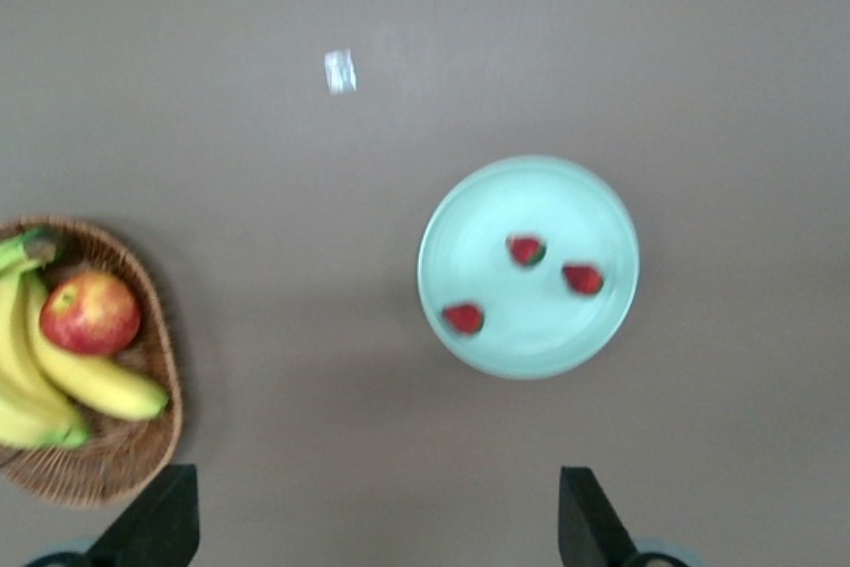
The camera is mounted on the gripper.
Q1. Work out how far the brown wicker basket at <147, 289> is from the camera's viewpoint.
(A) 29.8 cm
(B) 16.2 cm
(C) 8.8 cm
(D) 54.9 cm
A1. D

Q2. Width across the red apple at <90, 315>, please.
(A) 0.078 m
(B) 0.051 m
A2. A

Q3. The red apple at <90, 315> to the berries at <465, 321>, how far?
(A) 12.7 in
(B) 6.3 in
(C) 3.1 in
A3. A

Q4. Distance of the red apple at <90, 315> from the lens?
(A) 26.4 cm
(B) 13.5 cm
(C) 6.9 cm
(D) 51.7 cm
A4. D

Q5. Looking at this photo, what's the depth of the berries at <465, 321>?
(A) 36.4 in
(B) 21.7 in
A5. B

